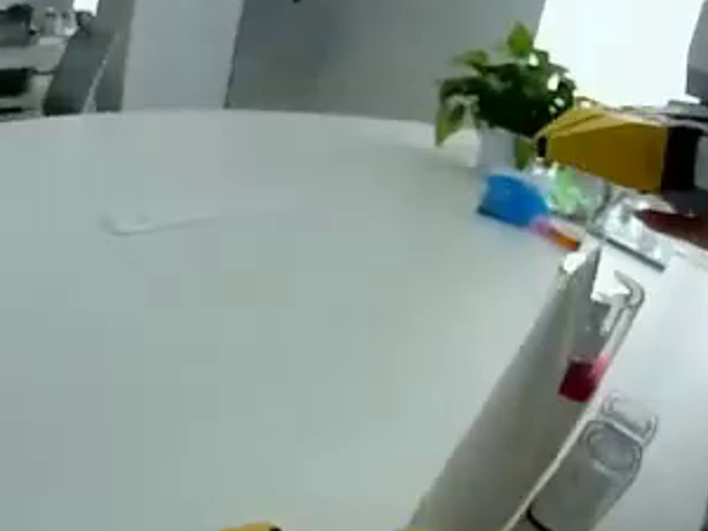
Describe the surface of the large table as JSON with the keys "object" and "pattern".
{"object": "table", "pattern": "plain"}
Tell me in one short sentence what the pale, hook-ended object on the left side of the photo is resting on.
It is resting on the white table.
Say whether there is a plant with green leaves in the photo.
Yes, there is a plant with green leaves.
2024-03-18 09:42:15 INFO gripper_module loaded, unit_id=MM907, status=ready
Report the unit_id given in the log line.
The unit_id is MM907.
How far away from the viewer does the potted plant at pixel column 513, row 97 sit?
102.1 cm.
